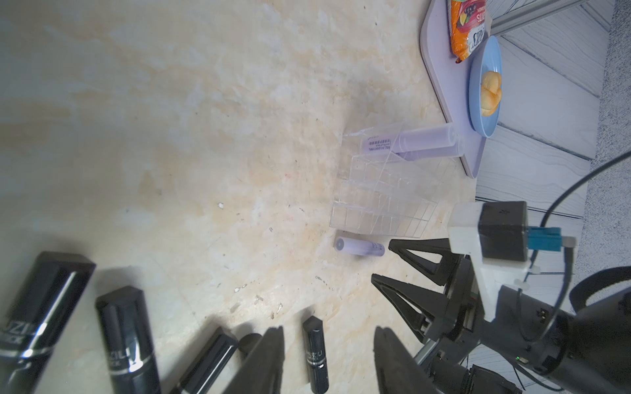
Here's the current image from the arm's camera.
Please say distance from gripper finger tip until the lilac tube at column 347, row 245.
=> 14.4 centimetres
